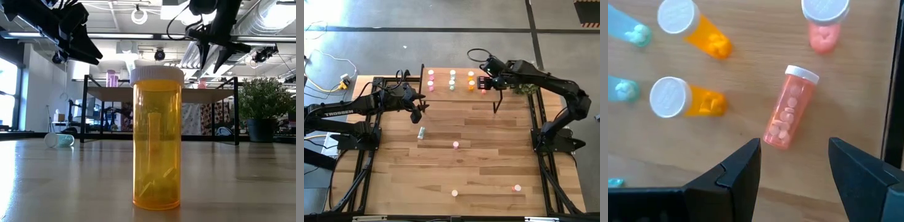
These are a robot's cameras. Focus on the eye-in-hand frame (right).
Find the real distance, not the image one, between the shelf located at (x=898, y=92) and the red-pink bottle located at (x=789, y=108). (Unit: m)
0.077
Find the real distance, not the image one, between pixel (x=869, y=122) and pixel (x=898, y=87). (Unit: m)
0.043
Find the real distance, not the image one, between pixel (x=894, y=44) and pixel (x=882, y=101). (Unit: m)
0.047
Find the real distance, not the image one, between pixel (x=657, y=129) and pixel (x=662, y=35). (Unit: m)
0.093
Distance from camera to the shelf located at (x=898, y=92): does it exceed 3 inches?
yes
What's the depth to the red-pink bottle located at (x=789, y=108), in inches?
6.3
